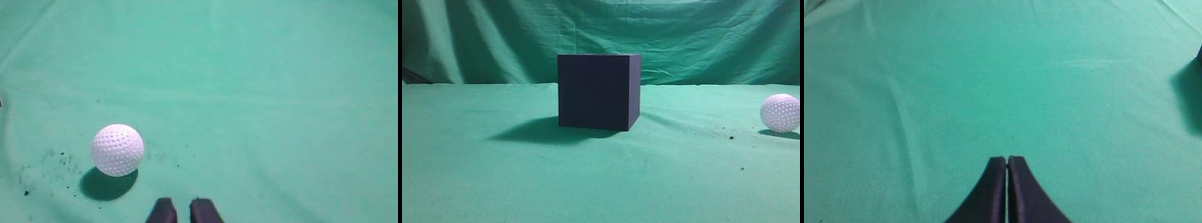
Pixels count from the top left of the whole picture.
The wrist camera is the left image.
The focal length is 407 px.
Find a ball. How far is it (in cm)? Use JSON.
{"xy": [119, 150], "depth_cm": 29.0}
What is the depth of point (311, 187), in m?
0.291
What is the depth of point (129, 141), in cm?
29.5
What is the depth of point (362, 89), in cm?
38.1
